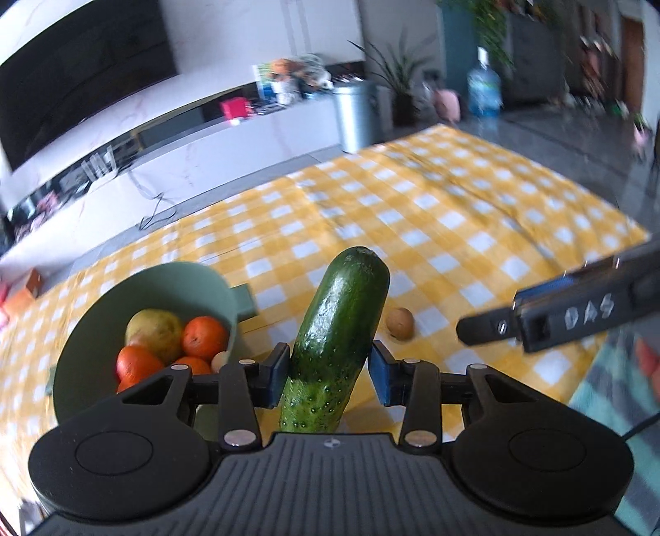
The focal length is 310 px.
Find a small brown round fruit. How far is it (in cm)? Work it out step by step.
Pixel: (400, 324)
Opposite edges: (400, 307), (400, 341)
Size in pixels = 341 - 307 = 34 px
True size ≈ 3.1 cm
Depth = focal length · true size / size in pixels = 310 · 3.1 / 34 = 28.3 cm
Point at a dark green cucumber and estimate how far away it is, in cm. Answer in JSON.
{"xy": [340, 334], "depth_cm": 12.9}
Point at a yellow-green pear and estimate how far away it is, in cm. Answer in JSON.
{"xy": [155, 332], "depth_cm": 24.4}
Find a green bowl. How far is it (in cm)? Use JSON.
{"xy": [78, 355], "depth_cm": 22.0}
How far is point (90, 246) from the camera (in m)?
1.38
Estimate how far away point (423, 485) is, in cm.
4.6
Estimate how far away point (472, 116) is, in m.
2.08
